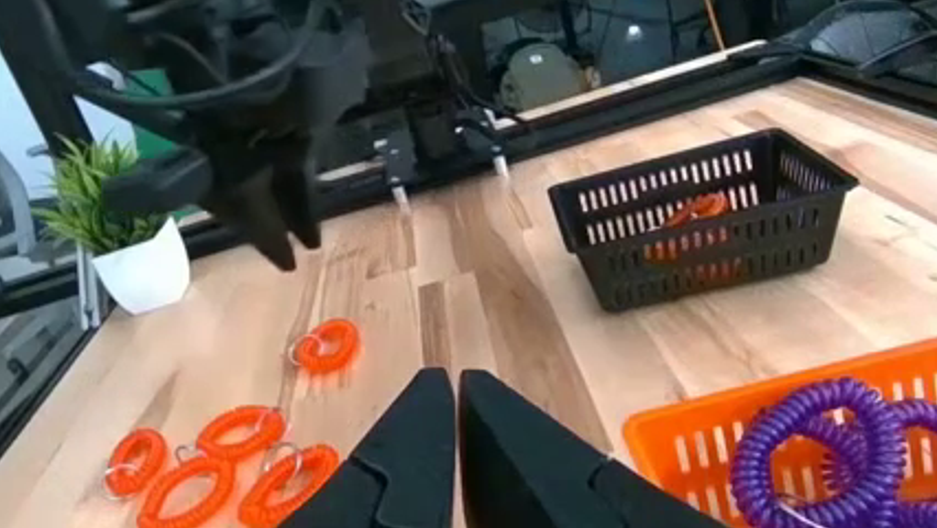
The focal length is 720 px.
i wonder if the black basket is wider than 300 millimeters no
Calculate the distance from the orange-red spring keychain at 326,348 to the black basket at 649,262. around 227 millimeters
